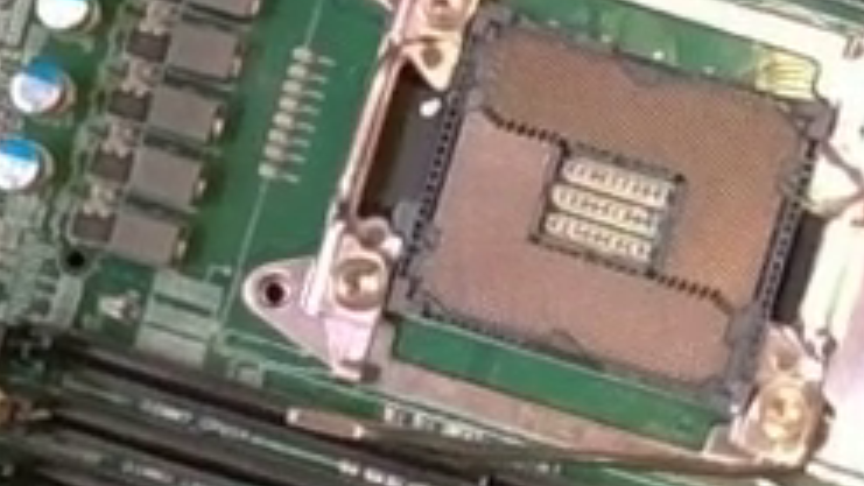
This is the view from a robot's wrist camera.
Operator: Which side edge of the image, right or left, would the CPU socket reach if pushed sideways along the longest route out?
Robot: left
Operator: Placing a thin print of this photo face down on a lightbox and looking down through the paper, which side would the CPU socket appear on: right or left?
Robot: left
